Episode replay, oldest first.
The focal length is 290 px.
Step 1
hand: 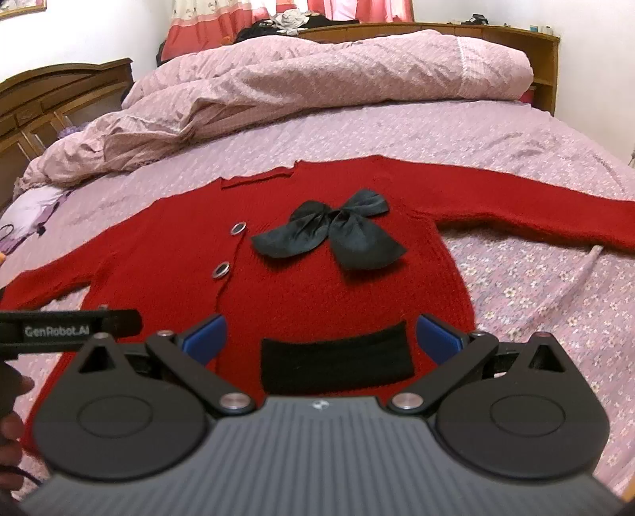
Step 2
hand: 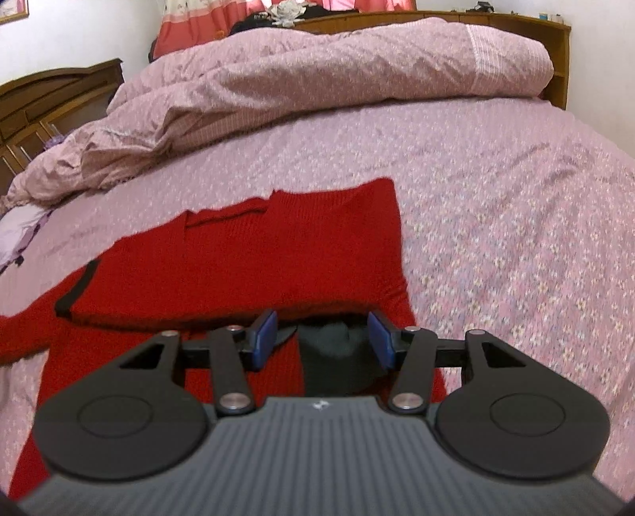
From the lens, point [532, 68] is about 20 inches away.
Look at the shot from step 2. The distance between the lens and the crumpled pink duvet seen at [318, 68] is 22 inches.
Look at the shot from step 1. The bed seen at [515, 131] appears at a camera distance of 19 inches.
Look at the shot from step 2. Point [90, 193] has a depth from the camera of 26 inches.
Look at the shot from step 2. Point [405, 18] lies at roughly 67 inches from the camera.
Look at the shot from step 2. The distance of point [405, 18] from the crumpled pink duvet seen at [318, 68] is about 74 inches.
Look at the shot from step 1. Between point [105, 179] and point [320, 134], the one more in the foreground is point [320, 134].
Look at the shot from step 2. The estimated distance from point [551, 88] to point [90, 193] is 91 inches.
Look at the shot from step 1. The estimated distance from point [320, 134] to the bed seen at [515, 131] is 17 inches.
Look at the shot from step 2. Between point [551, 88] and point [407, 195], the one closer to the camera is point [407, 195].
